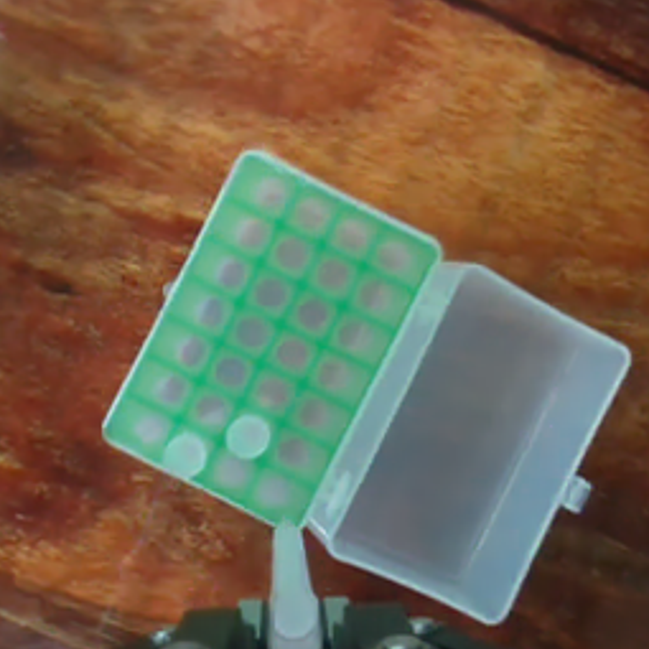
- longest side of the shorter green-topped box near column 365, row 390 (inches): 7.4
